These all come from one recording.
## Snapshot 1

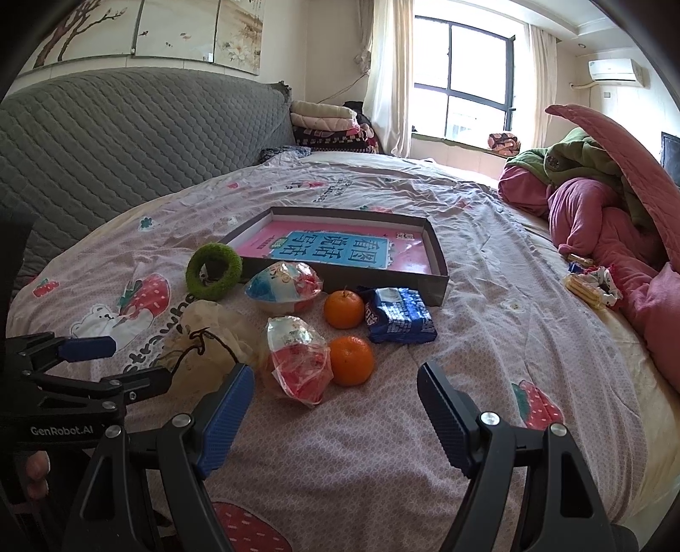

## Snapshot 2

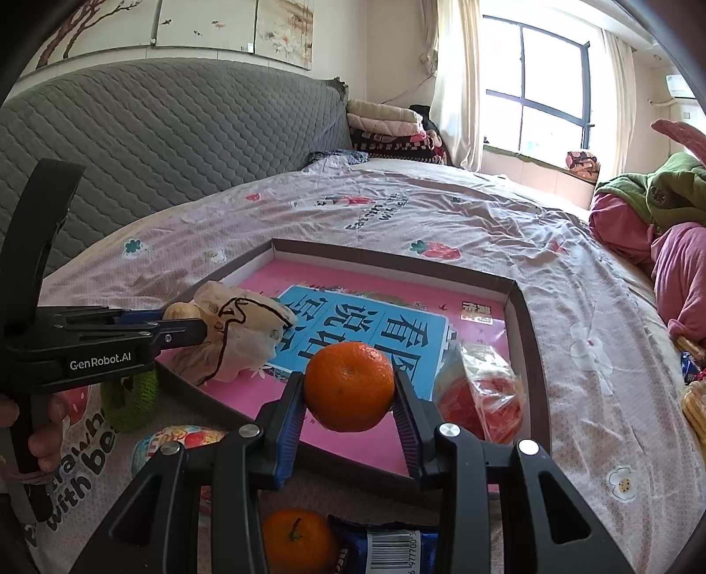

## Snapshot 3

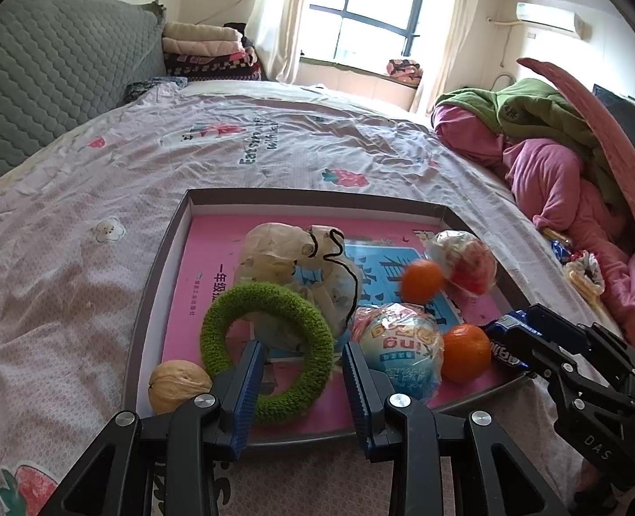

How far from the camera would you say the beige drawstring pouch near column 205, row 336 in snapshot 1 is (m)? 0.17 m or so.
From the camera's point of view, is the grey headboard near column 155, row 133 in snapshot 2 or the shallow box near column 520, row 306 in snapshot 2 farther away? The grey headboard is the more distant one.
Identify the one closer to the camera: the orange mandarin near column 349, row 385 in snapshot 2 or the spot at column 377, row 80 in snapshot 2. the orange mandarin near column 349, row 385 in snapshot 2
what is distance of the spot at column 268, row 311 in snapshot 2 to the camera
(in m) The depth is 0.19 m.
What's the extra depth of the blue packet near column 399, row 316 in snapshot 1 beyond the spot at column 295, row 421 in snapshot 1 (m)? 0.05 m.
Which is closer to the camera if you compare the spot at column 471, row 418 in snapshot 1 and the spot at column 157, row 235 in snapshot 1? Looks like the spot at column 471, row 418 in snapshot 1.
